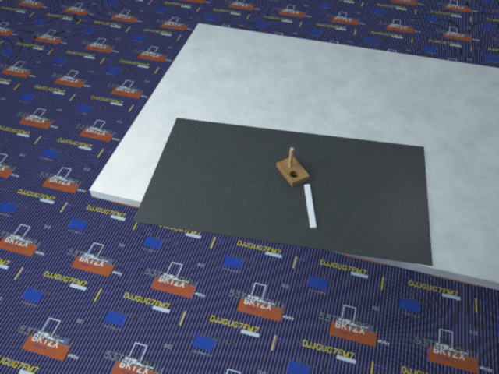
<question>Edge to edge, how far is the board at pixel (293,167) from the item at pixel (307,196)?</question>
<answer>approx. 11 millimetres</answer>
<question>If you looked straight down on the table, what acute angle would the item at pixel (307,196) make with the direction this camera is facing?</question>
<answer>approx. 2°</answer>
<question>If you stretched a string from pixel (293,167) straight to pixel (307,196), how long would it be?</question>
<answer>approx. 87 millimetres</answer>
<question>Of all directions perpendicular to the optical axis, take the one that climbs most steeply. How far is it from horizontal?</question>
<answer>approx. 41°</answer>
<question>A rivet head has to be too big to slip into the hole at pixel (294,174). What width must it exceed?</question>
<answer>approx. 22 millimetres</answer>
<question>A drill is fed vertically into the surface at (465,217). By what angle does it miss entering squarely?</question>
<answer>approx. 0°</answer>
